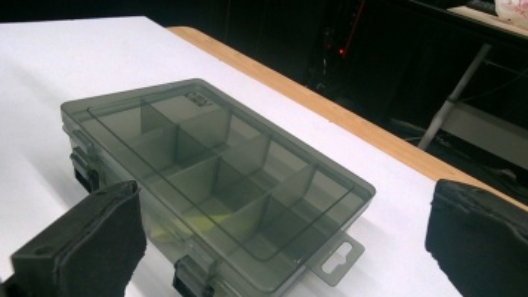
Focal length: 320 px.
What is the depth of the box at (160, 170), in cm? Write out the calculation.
Physical size ≈ 21.3 cm
Opposite edges: (62, 109), (338, 281)
Apparent size = √((338 − 62)² + (281 − 109)²) = 325 px
Distance = focal length × physical size ÷ apparent size = 320 × 21.3 ÷ 325 = 21.0 cm
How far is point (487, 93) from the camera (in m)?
1.517
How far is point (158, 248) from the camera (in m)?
0.208
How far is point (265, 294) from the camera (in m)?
0.147
